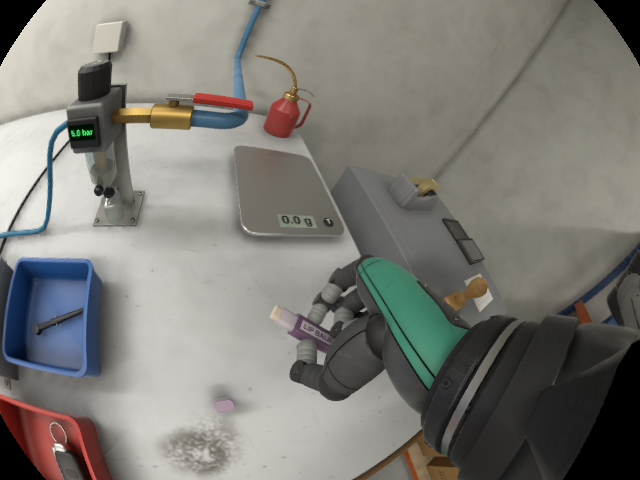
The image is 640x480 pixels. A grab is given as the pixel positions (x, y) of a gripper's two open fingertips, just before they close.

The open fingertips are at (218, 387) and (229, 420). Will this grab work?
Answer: Yes

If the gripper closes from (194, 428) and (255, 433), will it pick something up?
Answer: No

